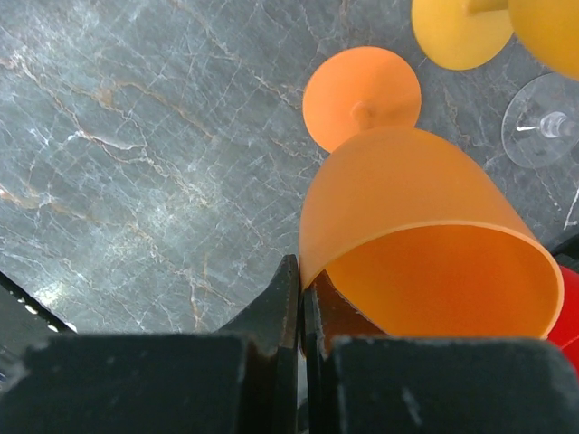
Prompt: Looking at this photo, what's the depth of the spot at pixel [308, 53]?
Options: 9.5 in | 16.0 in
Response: 9.5 in

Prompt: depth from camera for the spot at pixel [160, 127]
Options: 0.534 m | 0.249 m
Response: 0.249 m

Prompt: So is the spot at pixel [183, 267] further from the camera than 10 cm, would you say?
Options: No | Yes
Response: Yes

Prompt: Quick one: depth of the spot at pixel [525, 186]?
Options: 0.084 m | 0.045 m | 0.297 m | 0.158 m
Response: 0.297 m

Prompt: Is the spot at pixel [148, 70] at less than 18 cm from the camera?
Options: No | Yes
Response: No

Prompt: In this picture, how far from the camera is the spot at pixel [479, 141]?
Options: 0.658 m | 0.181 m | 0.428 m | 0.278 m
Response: 0.278 m

